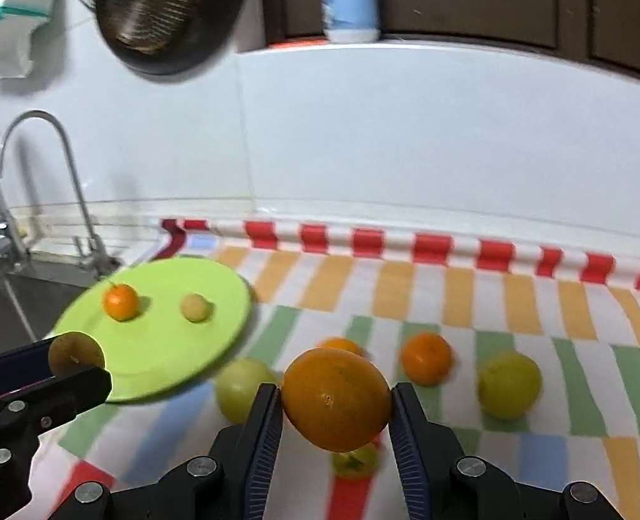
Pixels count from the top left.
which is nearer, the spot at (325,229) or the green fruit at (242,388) the green fruit at (242,388)
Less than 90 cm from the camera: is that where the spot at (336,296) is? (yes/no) yes
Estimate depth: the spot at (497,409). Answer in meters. about 0.234 m
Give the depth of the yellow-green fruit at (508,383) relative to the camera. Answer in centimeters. about 23.1 cm
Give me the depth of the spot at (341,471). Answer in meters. about 0.213 m
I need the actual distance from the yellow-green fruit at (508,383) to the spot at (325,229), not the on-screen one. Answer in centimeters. about 28.2 cm
